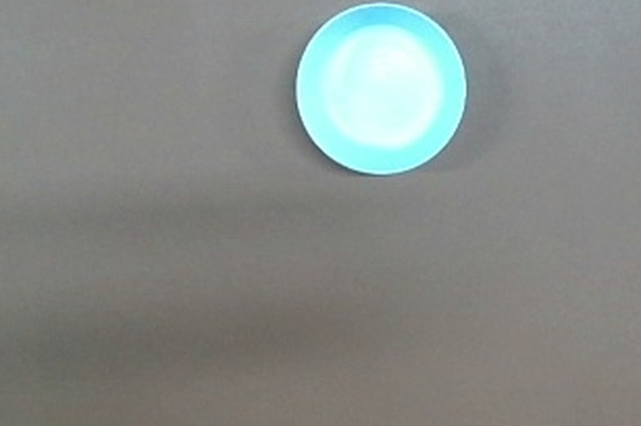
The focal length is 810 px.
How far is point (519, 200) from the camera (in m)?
0.629
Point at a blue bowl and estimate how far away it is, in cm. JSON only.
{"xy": [381, 84], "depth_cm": 60.2}
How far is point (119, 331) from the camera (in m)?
0.653
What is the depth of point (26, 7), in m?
0.602
